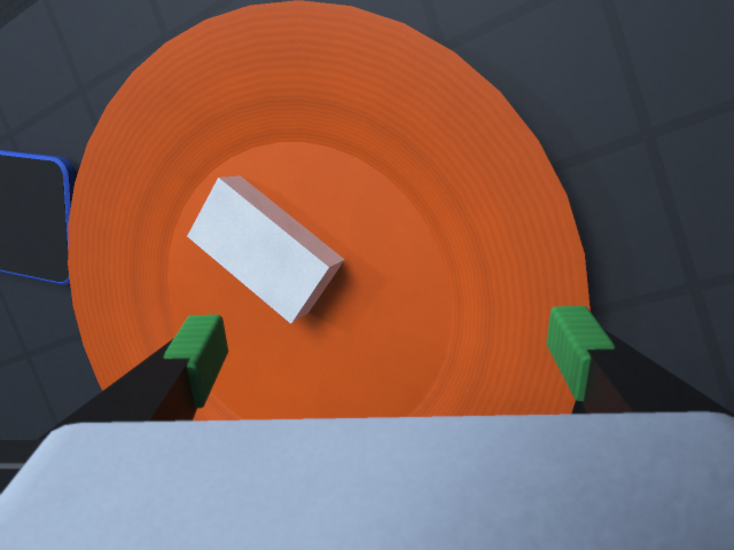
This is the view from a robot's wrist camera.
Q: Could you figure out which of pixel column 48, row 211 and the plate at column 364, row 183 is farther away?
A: Pixel column 48, row 211
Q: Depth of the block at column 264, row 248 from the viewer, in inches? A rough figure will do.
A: 9 inches
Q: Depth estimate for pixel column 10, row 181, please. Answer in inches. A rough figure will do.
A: 12 inches
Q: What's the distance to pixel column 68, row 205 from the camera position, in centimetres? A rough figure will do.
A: 29 centimetres
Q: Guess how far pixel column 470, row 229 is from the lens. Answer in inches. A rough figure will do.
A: 8 inches
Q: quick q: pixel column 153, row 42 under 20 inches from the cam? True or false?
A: True
